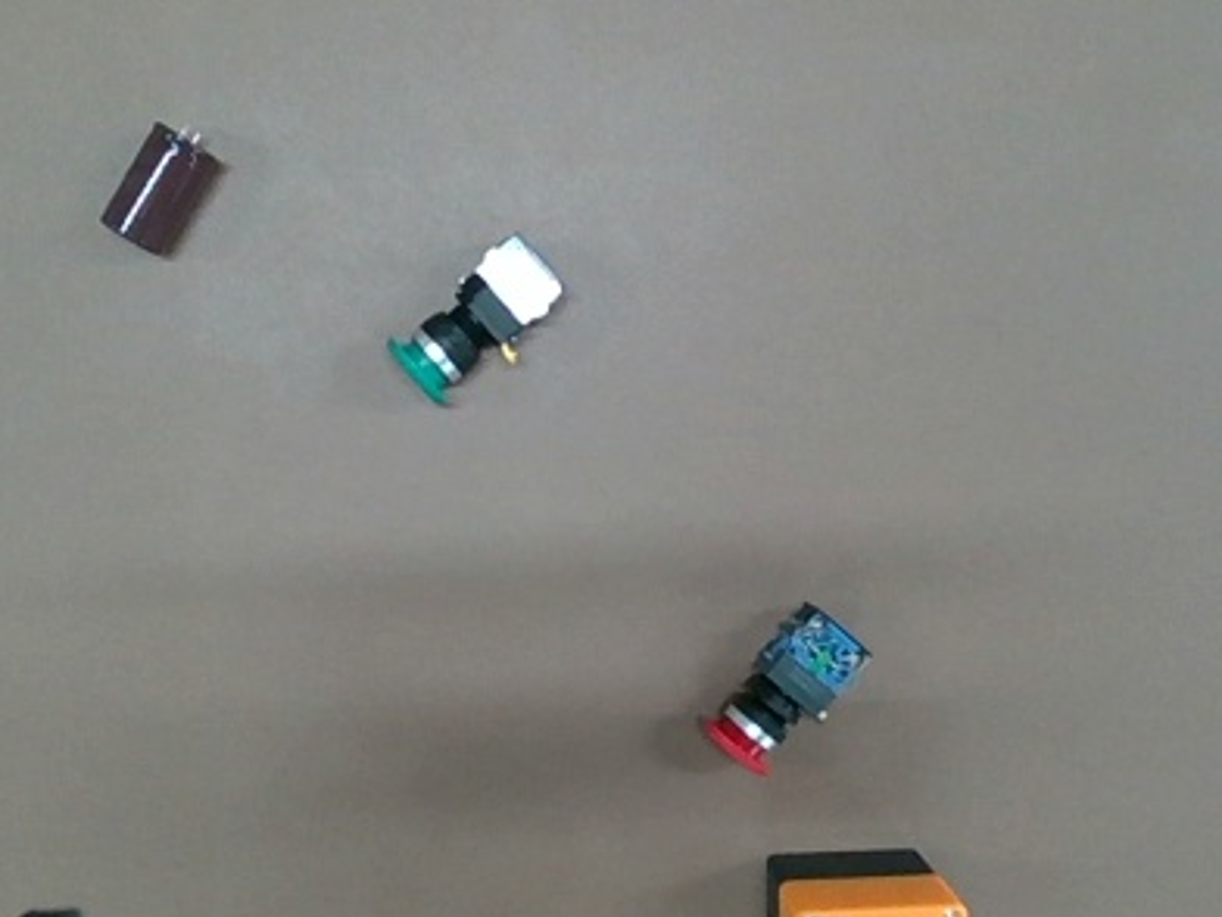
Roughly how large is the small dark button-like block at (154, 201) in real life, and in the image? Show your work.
Real size ≈ 5.3 cm
Edges: (132, 239), (195, 135)
Size in the image = √((195 - 132)² + (239 - 135)²) = 122 px
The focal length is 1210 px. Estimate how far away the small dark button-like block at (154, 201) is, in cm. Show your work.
Depth = focal length · real size / size in the image = 1210 · 5.3 / 122 = 52.6 cm
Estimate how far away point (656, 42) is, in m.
0.541
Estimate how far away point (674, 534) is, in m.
0.570
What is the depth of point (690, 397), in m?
0.562
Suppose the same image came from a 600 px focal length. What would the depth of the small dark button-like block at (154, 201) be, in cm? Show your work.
Depth = focal length · real size / size in the image = 600 · 5.3 / 122 = 26.1 cm
